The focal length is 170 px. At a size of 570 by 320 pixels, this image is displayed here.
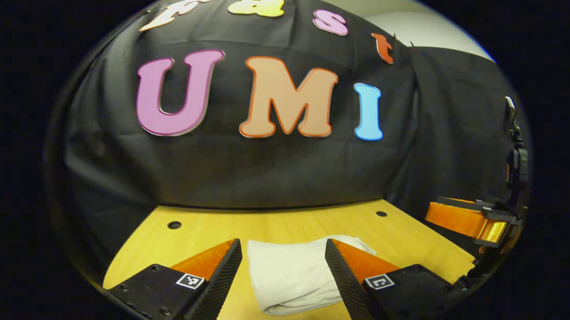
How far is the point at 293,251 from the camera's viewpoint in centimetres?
40.2

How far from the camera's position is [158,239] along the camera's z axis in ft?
1.171

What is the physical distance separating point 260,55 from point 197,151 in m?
0.427

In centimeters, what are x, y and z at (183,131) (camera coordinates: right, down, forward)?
(-33.1, -11.0, 46.4)

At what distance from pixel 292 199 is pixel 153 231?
562 mm

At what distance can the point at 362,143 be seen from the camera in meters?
0.634

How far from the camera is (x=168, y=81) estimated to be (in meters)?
0.382

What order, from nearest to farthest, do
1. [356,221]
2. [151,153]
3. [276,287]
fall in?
[276,287] < [151,153] < [356,221]

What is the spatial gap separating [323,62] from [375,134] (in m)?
0.395

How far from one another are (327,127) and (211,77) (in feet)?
1.484

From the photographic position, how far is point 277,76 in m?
0.491

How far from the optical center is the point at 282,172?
61.7 cm

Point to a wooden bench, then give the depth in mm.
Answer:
[287,230], 511 mm

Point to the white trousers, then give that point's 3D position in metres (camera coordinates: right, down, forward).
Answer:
[292, 278], at (0.017, 0.315, 0.296)

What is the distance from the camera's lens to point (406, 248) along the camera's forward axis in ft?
1.266

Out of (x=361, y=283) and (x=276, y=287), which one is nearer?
(x=361, y=283)

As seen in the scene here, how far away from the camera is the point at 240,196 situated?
1.997 ft

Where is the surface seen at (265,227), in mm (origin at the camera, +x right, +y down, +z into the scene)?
(-68, 258, 517)
